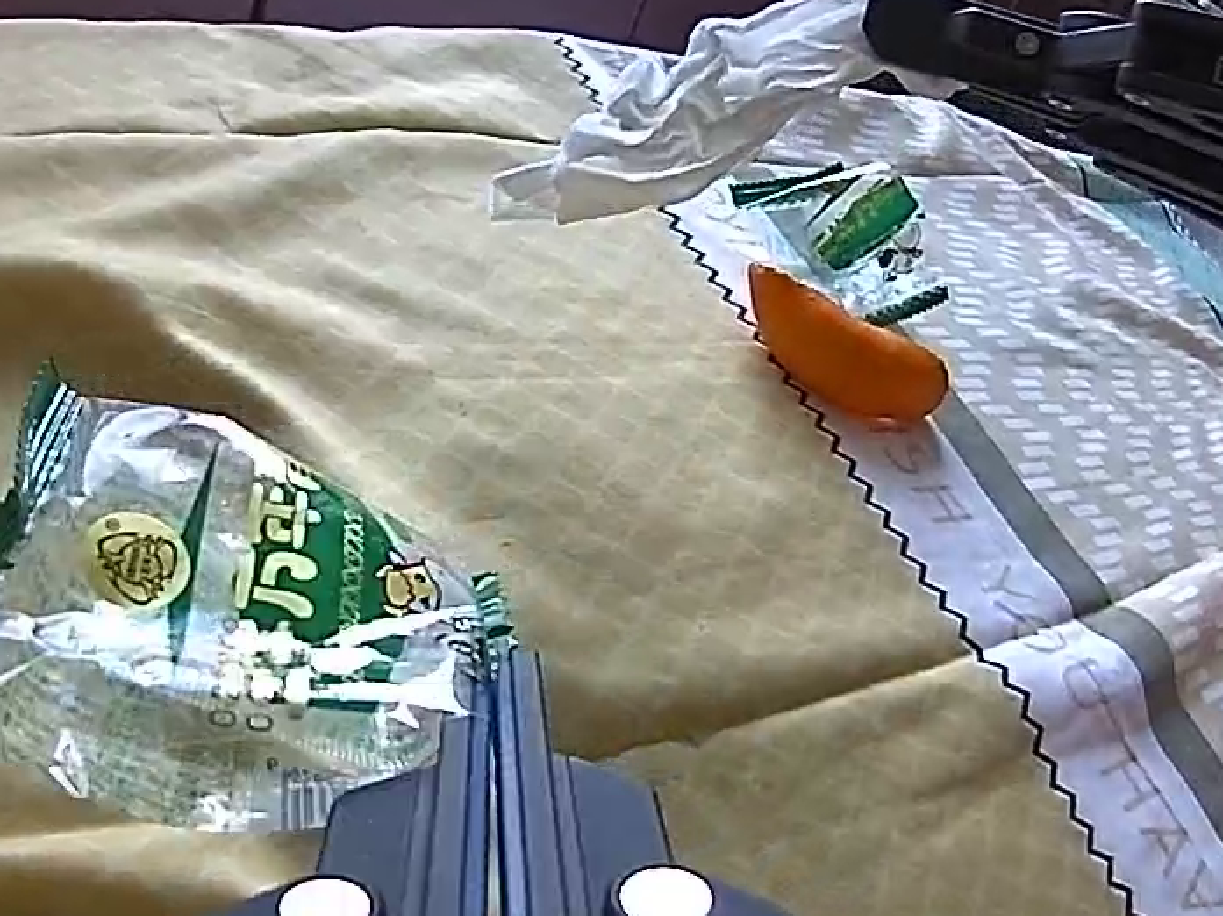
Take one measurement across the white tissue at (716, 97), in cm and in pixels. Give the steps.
True size ≈ 2.8 cm
Edge pixels: (686, 49), (755, 157)
Size in pixels = √((755 − 686)² + (157 − 49)²) = 128 px
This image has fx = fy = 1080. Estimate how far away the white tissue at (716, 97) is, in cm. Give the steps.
Distance from the camera = focal length × true size / size in pixels = 1080 × 2.8 / 128 = 23.6 cm
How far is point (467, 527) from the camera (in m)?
0.238
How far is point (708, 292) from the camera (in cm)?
34.6
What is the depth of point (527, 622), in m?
0.217
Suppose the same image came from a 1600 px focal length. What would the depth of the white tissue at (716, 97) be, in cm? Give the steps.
Distance from the camera = focal length × true size / size in pixels = 1600 × 2.8 / 128 = 35.0 cm
